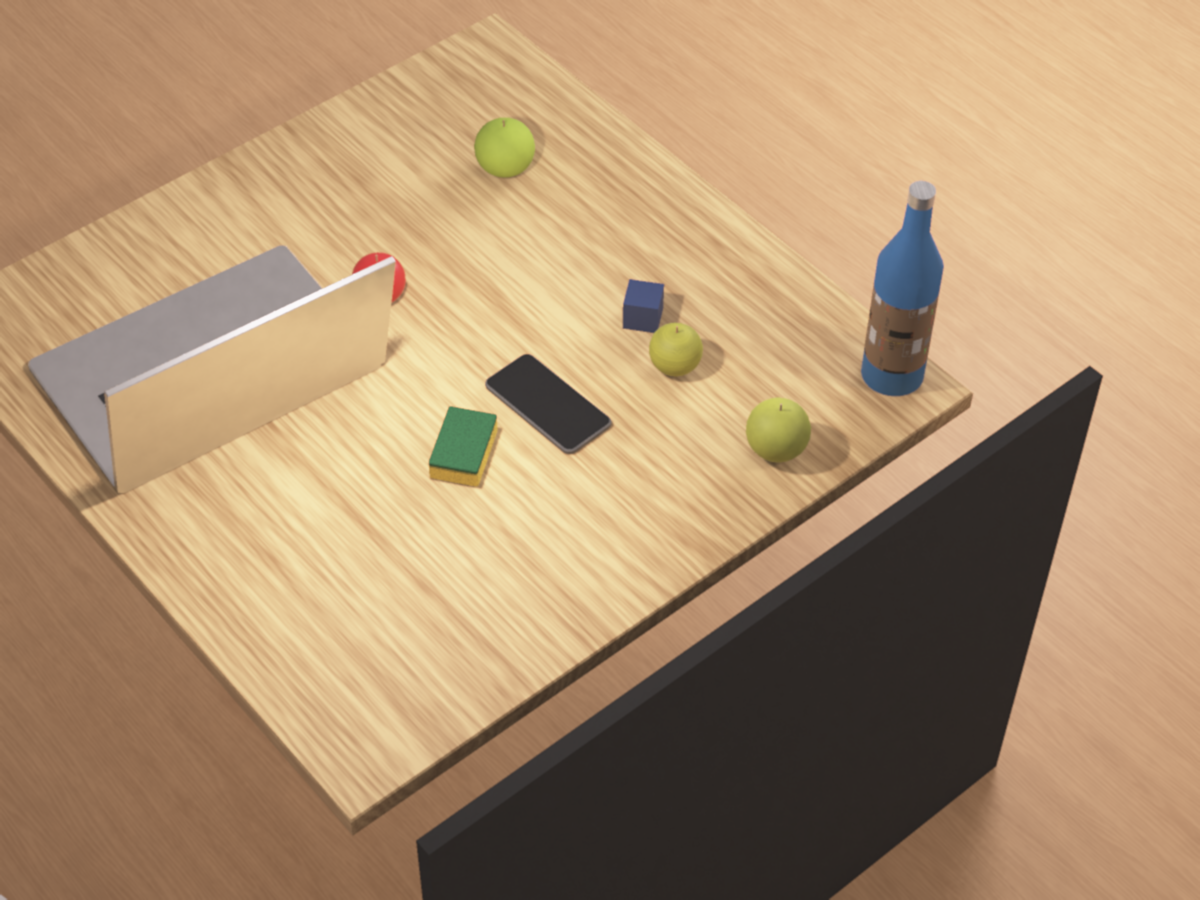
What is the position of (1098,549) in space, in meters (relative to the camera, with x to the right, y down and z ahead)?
(0.748, 0.149, 3.323)

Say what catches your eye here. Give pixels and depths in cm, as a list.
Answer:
- laptop (219, 371): 243.7 cm
- bottle (904, 301): 251.8 cm

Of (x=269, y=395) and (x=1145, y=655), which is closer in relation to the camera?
(x=269, y=395)

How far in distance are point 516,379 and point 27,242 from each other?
55.29 inches

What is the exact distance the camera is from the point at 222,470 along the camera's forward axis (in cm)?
256.1

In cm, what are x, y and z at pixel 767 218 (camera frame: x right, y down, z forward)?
(28.5, -39.4, 377.2)

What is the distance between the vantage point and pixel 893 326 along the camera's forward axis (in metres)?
2.55

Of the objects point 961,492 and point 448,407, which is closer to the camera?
point 961,492

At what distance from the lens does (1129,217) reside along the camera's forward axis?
3.78 m

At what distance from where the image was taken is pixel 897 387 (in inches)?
103.55

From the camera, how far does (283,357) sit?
2.50m

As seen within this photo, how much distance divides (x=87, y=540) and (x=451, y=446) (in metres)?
0.98

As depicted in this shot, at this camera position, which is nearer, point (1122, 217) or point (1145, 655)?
point (1145, 655)

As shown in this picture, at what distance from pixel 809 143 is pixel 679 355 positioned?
4.508 ft

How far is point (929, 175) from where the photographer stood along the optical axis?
12.611ft

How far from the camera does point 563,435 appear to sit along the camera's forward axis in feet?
8.49

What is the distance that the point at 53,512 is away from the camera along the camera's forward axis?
335.2cm

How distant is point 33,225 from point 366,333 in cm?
138.3
